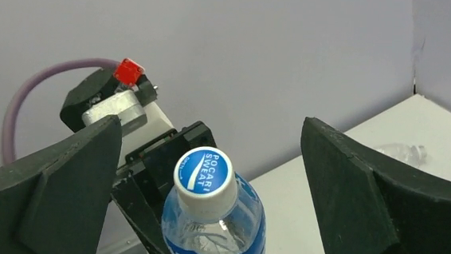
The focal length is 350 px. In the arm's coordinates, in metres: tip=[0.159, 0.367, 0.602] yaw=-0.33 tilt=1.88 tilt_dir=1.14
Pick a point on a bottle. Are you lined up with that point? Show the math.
Bottle: at (213, 226)
Spot straight below the gripper: (250, 219)
Error right in the image ~ -0.018 m
Error up in the image ~ -0.006 m
Image right, in the arm's axes = (cos(yaw), sin(yaw)) = (cos(-0.33), sin(-0.33)) = (0.946, -0.324)
Image up, in the arm's axes = (-sin(yaw), cos(yaw)) = (0.324, 0.946)
Move = error right * image right + error up * image up = -0.018 * (0.946, -0.324) + (-0.006) * (0.324, 0.946) = (-0.019, 0.000) m
Target = tip + move = (0.159, 0.367) + (-0.019, 0.000) = (0.140, 0.367) m
Distance to move = sqrt((-0.019)**2 + 0.000**2) = 0.019 m
Lined up (within 0.02 m)? 0.019 < 0.02, so yes
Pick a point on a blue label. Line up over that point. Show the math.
Blue label: at (201, 172)
Spot straight below the gripper: (250, 219)
Error right in the image ~ -0.015 m
Error up in the image ~ 0.002 m
Image right, in the arm's axes = (cos(yaw), sin(yaw)) = (cos(-0.33), sin(-0.33)) = (0.946, -0.324)
Image up, in the arm's axes = (-sin(yaw), cos(yaw)) = (0.324, 0.946)
Move = error right * image right + error up * image up = -0.015 * (0.946, -0.324) + 0.002 * (0.324, 0.946) = (-0.014, 0.007) m
Target = tip + move = (0.159, 0.367) + (-0.014, 0.007) = (0.145, 0.374) m
Distance to move = sqrt((-0.014)**2 + 0.007**2) = 0.016 m
Lined up already (within 0.02 m)? 0.016 < 0.02, so yes
